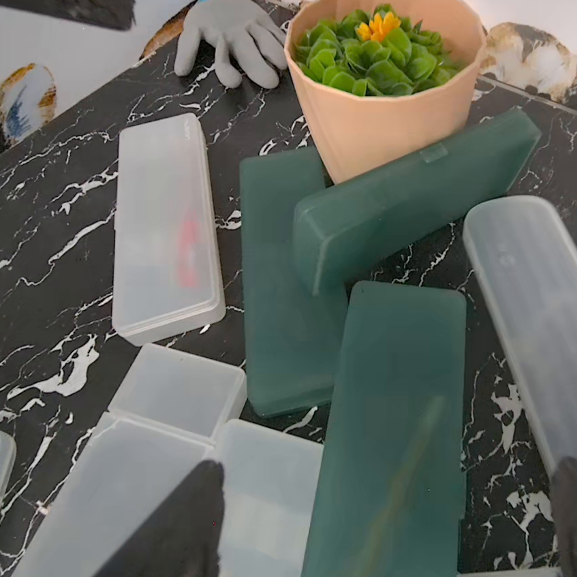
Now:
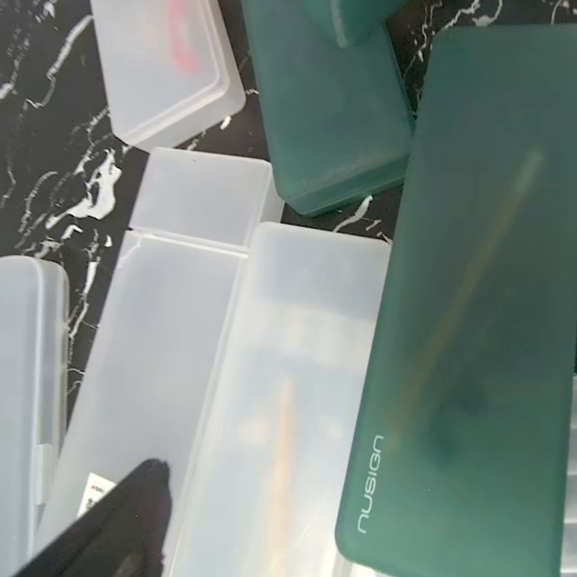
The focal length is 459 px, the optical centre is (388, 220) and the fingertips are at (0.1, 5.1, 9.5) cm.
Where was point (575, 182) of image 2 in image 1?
[458, 414]
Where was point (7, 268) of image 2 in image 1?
out of view
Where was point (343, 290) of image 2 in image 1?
[286, 485]
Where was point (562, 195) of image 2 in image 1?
[454, 427]
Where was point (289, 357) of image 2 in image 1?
[235, 544]
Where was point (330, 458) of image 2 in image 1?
out of view
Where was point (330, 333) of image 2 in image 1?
[272, 524]
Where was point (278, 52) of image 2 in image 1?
[265, 287]
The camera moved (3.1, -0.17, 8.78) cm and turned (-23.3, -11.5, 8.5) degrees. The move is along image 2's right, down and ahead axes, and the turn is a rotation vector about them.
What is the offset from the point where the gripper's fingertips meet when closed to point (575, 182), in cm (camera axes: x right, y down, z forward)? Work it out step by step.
Match in image 1: (458, 414)
Lens distortion: small, but non-square pixels can throw off triangulation
Depth by eye ≈ 14.5 cm
Right of the camera = (x - centre x) · depth / focal length = (575 - 388) · 14.5 / 459 = 5.9 cm
Down from the camera = (y - centre y) · depth / focal length = (182 - 220) · 14.5 / 459 = -1.2 cm
Offset = (right, down, depth) - fingertips = (5.9, -1.2, 14.5) - (0.1, 5.1, 9.5) = (5.8, -6.3, 5.0) cm
Is that point where the fingertips would close? no
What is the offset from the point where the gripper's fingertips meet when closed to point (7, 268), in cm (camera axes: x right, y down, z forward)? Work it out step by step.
Match in image 1: out of view, so can't triangulate
Depth by eye ≈ 24.7 cm
Right of the camera ≈ -20.5 cm
Down from the camera ≈ 2.4 cm
Offset = (right, down, depth) - fingertips = (-20.5, 2.4, 24.7) - (0.1, 5.1, 9.5) = (-20.6, -2.7, 15.2) cm
Is that point where the fingertips would close? no
